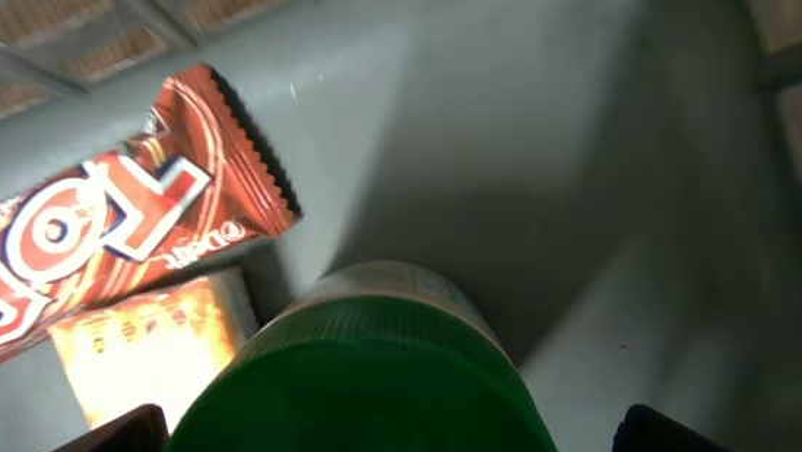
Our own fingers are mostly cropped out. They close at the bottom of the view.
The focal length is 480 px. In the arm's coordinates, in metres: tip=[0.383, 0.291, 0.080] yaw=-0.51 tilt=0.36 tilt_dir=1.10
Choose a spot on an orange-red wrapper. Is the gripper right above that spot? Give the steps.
Orange-red wrapper: pixel (158, 204)
Spot straight below the gripper: (383, 431)
Gap right in the picture ≈ -0.062 m
Gap up in the picture ≈ 0.047 m
Picture right, in the arm's axes = (cos(yaw), sin(yaw)) = (cos(-0.51), sin(-0.51)) = (0.873, -0.488)
Picture up, in the arm's axes = (-sin(yaw), cos(yaw)) = (0.488, 0.873)
Move = gap right × picture right + gap up × picture up = -0.062 × (0.873, -0.488) + 0.047 × (0.488, 0.873) = (-0.031, 0.071) m
Target = tip + move = (0.383, 0.291) + (-0.031, 0.071) = (0.352, 0.362) m
Distance to move = √((-0.031)² + 0.071²) = 0.077 m
Lined up (within 0.02 m)? 0.077 ≥ 0.02, so no
